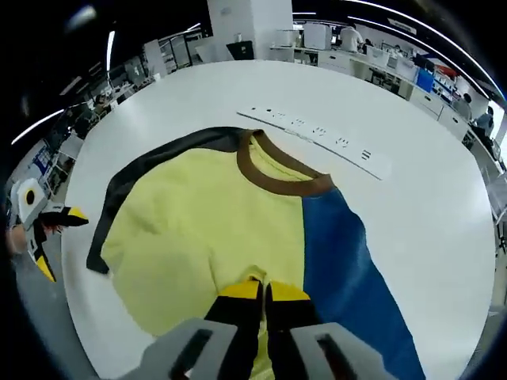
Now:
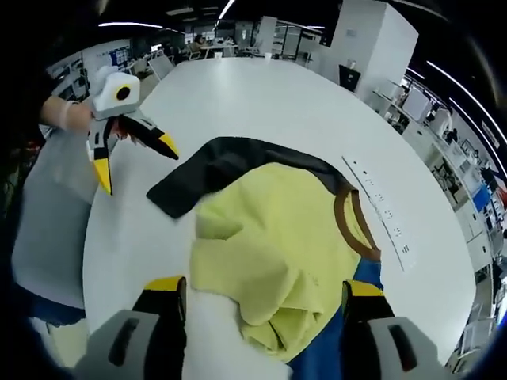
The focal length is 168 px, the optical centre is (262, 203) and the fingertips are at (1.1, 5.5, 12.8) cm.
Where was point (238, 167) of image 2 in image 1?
[127, 192]
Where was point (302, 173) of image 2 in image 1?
[188, 155]
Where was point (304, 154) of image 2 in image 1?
[190, 135]
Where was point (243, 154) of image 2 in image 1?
[133, 177]
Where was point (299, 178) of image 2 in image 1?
[186, 162]
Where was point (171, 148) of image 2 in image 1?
[79, 216]
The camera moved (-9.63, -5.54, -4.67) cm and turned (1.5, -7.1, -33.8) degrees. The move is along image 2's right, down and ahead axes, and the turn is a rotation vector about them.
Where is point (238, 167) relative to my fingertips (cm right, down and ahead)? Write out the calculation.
Same point in image 1: (127, 192)
Lens distortion: too large to triangulate
Depth by eye ≈ 25.7 cm
Right of the camera = (x - centre x) * depth / focal length = (238 - 262) * 25.7 / 168 = -3.7 cm
Down from the camera = (y - centre y) * depth / focal length = (167 - 203) * 25.7 / 168 = -5.5 cm
From the fingertips = (right, down, depth) - fingertips = (-3.7, -5.5, 25.7) - (1.1, 5.5, 12.8) = (-4.8, -11.0, 12.9) cm
Between the fingers? no
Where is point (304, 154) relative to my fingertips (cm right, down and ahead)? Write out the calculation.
Same point in image 1: (190, 135)
Lens distortion: too large to triangulate
Depth by eye ≈ 31.0 cm
Right of the camera ≈ 8.2 cm
Down from the camera ≈ -9.5 cm
From the fingertips = (right, down, depth) - fingertips = (8.2, -9.5, 31.0) - (1.1, 5.5, 12.8) = (7.1, -15.0, 18.2) cm
Between the fingers? no
